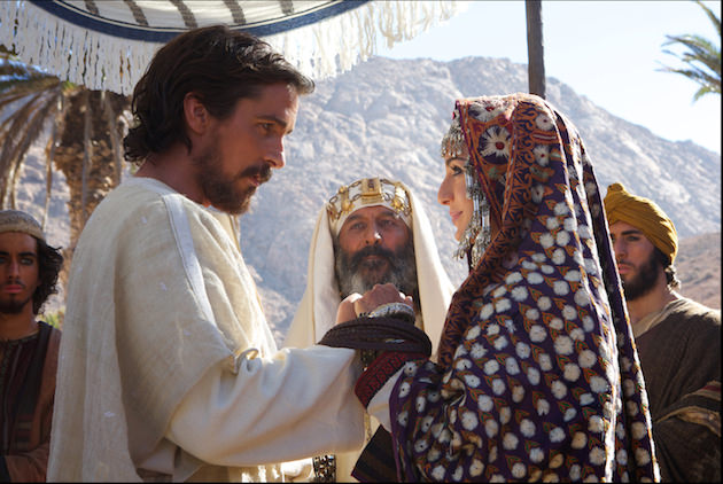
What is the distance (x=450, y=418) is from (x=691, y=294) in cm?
3366

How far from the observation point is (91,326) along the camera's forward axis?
2.21m

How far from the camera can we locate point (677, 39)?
13258 mm

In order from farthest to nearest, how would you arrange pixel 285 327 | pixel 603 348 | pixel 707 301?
pixel 285 327, pixel 707 301, pixel 603 348

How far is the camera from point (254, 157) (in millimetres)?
2684

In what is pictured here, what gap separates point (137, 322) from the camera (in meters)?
2.23

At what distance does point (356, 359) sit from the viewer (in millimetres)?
2393

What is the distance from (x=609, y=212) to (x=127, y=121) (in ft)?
30.5

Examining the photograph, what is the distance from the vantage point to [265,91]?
2729mm

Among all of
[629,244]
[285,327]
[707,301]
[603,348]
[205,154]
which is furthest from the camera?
[285,327]

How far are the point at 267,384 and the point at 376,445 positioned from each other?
0.44 meters

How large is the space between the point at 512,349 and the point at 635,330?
2725mm

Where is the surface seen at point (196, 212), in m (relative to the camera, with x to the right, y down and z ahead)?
(-0.52, -0.09, 2.40)

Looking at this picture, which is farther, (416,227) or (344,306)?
(416,227)

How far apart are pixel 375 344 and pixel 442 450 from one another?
0.40m

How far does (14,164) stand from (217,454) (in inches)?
449

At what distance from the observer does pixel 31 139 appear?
12.2 m

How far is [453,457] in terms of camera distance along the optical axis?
2146 millimetres

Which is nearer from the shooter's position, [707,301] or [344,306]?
[344,306]

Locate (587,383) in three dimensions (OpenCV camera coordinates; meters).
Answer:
(0.64, 0.40, 2.17)

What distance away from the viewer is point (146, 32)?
4.19m

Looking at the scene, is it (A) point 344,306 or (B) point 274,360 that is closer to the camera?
(B) point 274,360

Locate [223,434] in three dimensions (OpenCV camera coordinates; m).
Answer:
(-0.38, 0.53, 2.10)
